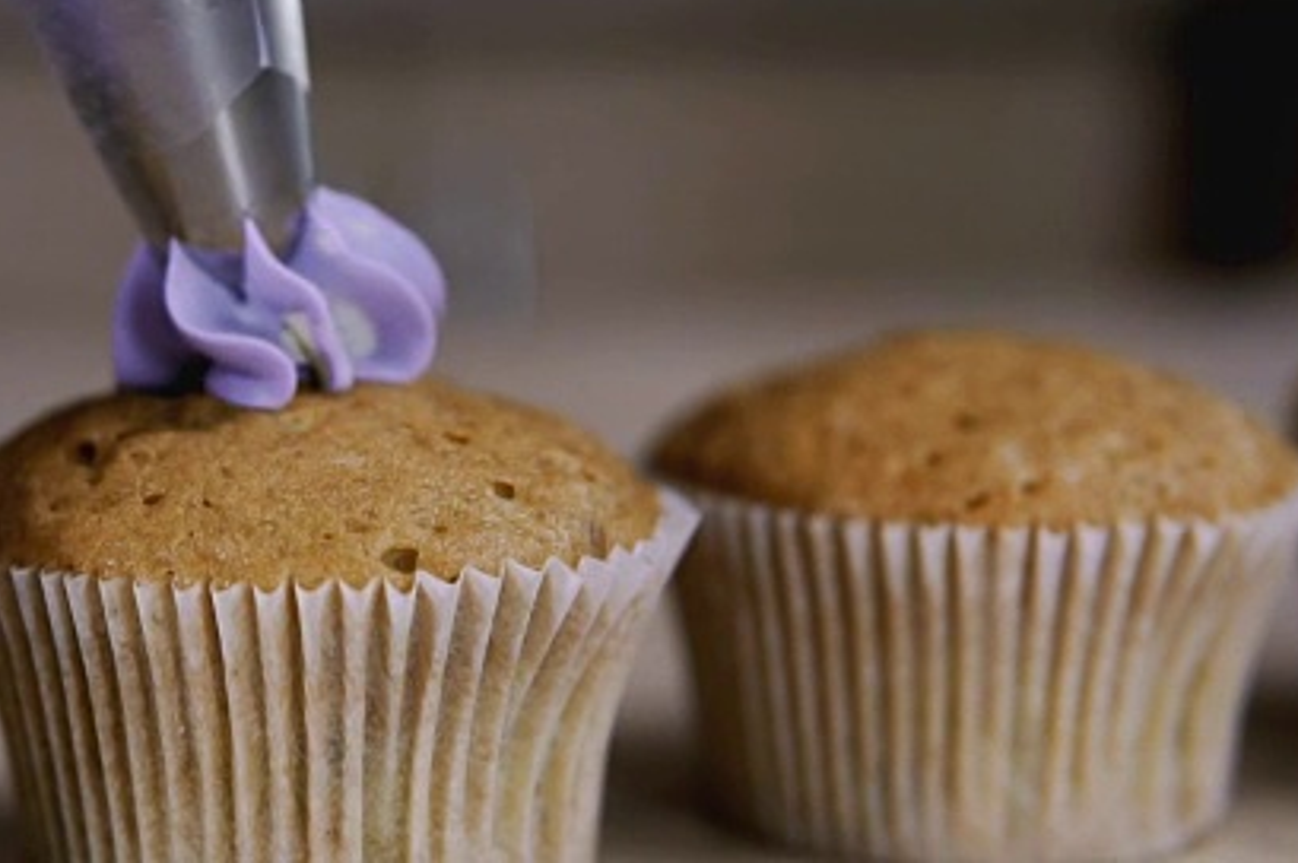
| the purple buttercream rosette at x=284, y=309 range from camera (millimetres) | 335 |
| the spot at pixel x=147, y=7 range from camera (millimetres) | 321 |
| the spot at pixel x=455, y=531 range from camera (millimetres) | 320 |
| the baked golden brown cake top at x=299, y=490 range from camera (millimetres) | 322 |
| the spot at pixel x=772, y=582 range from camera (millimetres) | 363 |
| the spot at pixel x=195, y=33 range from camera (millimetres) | 324 |
